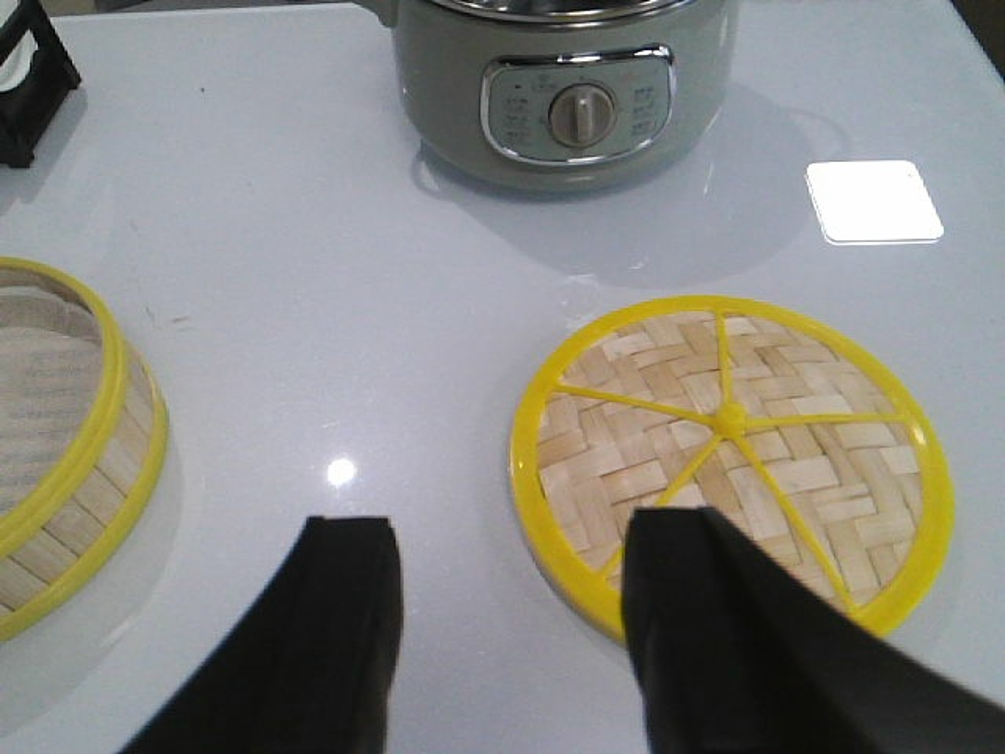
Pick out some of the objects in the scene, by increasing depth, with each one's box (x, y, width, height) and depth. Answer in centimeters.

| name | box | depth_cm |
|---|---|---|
| black plastic object | [122, 518, 280, 236] | 8.0 |
| black plastic object | [622, 509, 383, 245] | 8.4 |
| round bamboo basket | [0, 258, 168, 383] | 37.6 |
| round bamboo basket | [510, 297, 443, 342] | 39.4 |
| black plastic object | [0, 0, 82, 168] | 62.5 |

